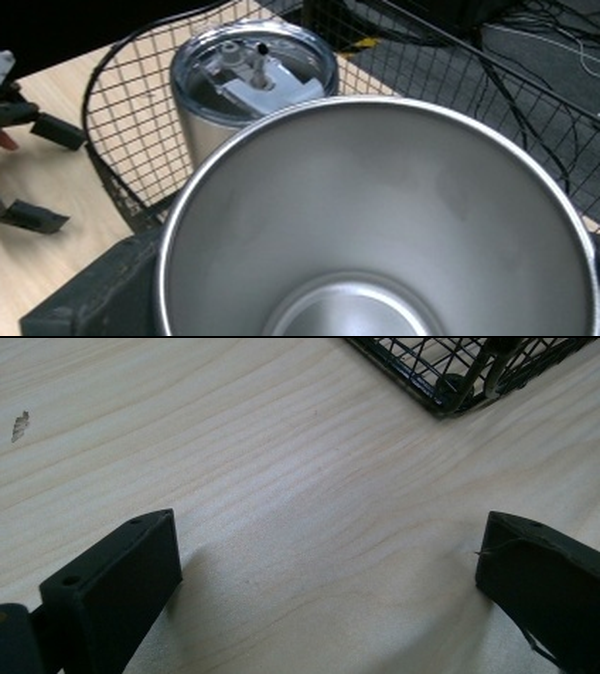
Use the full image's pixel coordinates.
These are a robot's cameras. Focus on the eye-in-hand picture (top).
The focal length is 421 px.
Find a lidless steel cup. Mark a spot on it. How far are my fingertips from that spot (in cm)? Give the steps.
Where the fingertips would meet: at (362, 242), depth ≈ 11.2 cm
Lidless steel cup: at (374, 306), depth ≈ 12.4 cm
Forward = object depth − fingertip depth = 12.4 − 11.2 = 1.2 cm
Right of the fingertips ≈ 0.5 cm
Down from the fingertips ≈ 1.9 cm
Total distance = √(forward² + right² + down²) = √(1.2² + 0.5² + 1.9²) = 2.3 cm
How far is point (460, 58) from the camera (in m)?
1.691
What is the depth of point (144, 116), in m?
0.437
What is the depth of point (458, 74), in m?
1.630
